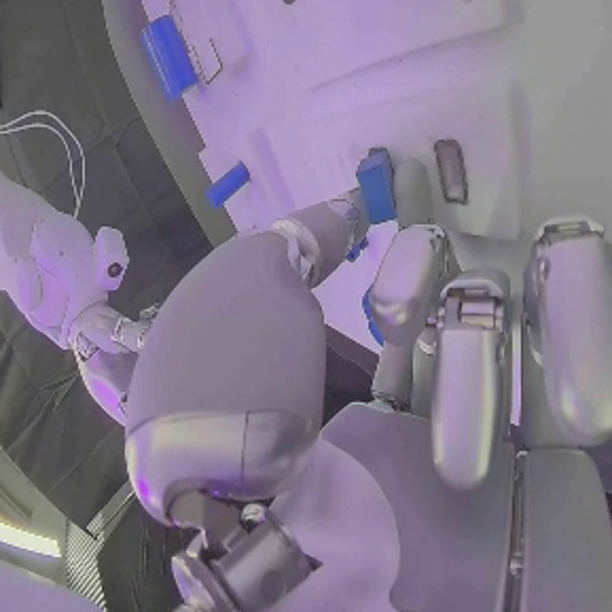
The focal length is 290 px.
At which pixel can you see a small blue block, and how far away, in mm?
(375, 183), 113 mm

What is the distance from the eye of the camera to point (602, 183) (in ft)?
0.186

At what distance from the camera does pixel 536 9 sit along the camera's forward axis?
44mm

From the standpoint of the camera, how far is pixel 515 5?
0.048m

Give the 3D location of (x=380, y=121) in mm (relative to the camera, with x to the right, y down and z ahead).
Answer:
(30, -63, 109)

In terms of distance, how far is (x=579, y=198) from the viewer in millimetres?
67

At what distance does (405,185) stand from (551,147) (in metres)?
0.058

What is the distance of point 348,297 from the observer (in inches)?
10.80

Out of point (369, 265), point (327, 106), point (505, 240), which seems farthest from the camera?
point (369, 265)

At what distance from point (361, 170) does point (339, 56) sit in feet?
0.136

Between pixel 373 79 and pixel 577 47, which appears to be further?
pixel 373 79

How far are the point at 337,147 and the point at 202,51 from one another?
0.383 feet

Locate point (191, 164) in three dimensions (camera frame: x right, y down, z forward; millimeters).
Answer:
(-195, -179, 439)

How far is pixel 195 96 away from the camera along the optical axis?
0.260m

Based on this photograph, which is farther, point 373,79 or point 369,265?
point 369,265

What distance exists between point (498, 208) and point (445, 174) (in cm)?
2.4

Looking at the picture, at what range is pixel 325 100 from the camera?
133 mm

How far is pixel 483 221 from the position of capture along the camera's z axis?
9.9 cm
